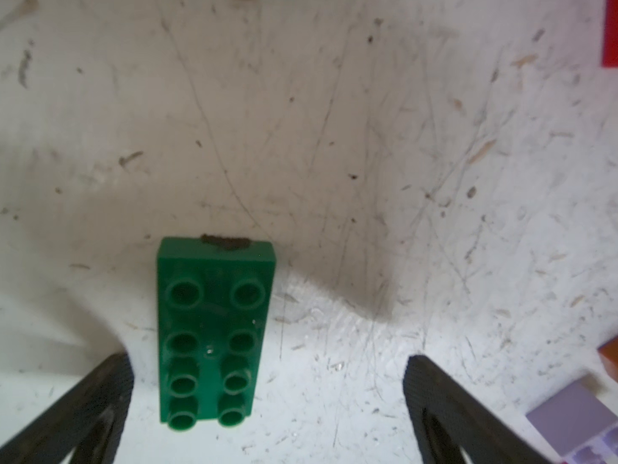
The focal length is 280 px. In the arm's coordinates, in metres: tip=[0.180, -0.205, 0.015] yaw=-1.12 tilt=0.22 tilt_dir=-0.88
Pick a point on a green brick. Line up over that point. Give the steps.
Green brick: at (214, 275)
Spot straight below the gripper: (263, 348)
Error right in the image ≈ -0.015 m
Error up in the image ≈ 0.041 m
Image right, in the arm's axes = (cos(yaw), sin(yaw)) = (cos(-1.12), sin(-1.12)) = (0.436, -0.900)
Image up, in the arm's axes = (-sin(yaw), cos(yaw)) = (0.900, 0.436)
Move = error right × image right + error up × image up = -0.015 × (0.436, -0.900) + 0.041 × (0.900, 0.436) = (0.030, 0.031) m
New position = tip + move = (0.180, -0.205) + (0.030, 0.031) = (0.210, -0.174) m
Distance to move = √(0.030² + 0.031²) = 0.043 m
Lined up before moving (within 0.02 m)? 0.043 ≥ 0.02, so no
